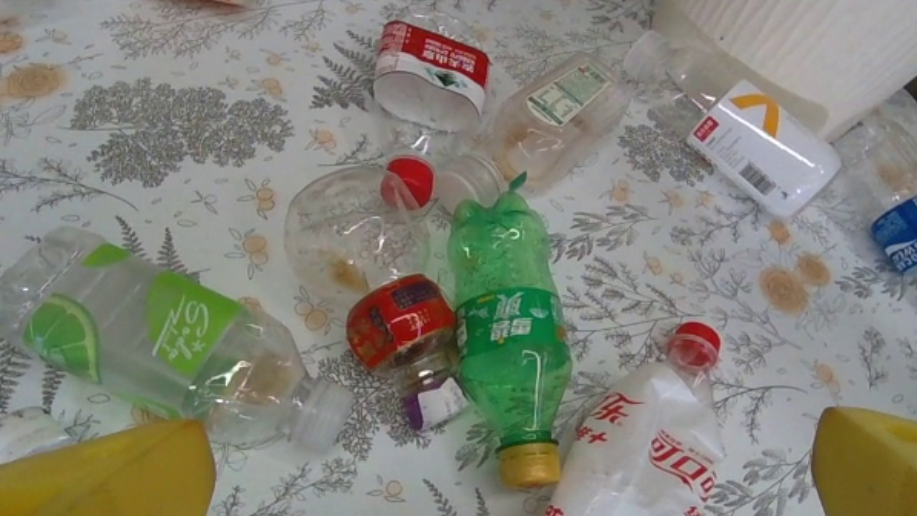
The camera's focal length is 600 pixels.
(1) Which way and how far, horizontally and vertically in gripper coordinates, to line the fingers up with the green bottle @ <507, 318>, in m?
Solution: right 0.003, down 0.106
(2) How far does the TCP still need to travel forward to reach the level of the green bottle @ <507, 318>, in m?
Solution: 0.187
